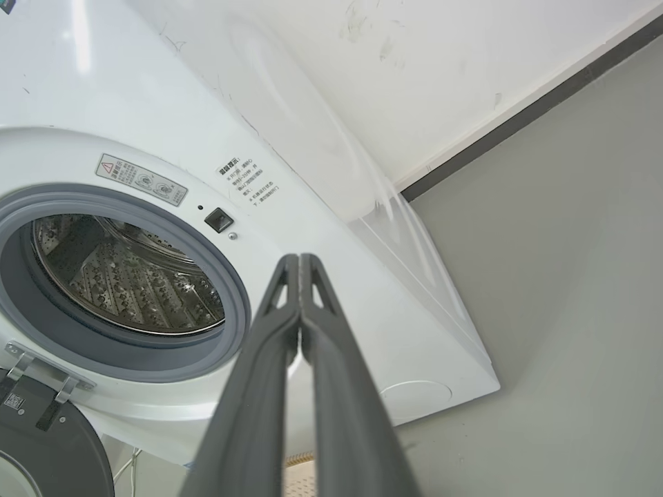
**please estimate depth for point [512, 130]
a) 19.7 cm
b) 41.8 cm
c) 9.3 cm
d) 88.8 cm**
d)

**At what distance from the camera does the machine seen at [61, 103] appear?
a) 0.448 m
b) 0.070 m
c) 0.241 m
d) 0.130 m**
c)

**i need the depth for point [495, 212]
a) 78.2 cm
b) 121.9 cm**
a)

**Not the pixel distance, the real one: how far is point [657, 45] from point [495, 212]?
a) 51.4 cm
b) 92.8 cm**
a)

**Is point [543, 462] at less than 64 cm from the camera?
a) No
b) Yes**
b)

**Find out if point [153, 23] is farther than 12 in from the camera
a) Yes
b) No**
b)

